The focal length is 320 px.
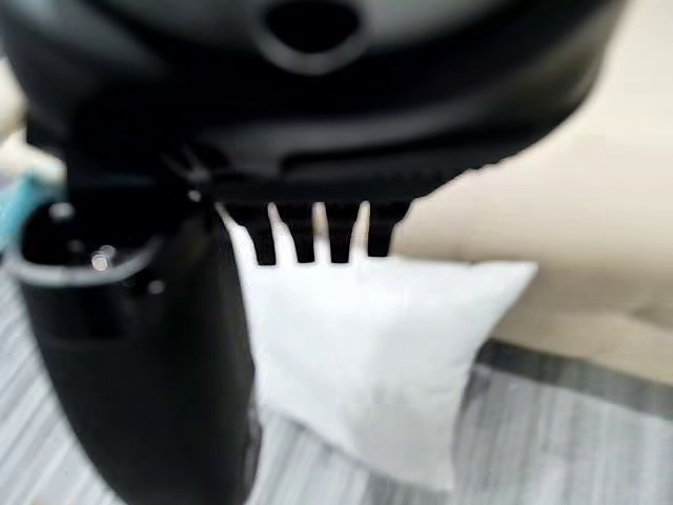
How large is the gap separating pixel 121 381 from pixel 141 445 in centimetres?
2.0

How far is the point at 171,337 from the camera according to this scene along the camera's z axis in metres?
0.064

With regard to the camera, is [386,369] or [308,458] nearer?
[386,369]

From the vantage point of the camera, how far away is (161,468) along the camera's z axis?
76 millimetres

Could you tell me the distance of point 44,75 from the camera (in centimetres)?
4.5

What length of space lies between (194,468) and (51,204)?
0.223 ft

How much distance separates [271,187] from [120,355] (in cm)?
4.3

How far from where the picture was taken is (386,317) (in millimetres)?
348

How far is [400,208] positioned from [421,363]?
30.4 cm

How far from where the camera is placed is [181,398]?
69 millimetres

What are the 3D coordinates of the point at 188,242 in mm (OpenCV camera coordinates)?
(-30, -4, 64)

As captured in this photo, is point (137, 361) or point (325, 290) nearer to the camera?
point (137, 361)

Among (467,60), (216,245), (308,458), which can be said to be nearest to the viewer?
(467,60)

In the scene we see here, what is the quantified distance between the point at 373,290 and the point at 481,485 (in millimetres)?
402

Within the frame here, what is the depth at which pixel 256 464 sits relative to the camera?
100mm

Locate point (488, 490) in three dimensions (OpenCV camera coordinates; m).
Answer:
(0.238, 0.356, 0.497)

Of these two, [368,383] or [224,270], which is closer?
[224,270]

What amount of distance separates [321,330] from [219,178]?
36.8 cm

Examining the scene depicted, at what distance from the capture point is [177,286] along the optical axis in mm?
63

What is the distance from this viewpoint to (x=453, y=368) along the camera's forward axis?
347 mm

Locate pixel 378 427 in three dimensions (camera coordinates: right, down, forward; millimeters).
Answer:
(58, 228, 440)

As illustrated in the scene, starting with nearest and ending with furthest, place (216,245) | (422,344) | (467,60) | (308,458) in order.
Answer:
(467,60), (216,245), (422,344), (308,458)

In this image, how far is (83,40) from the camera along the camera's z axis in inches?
1.65
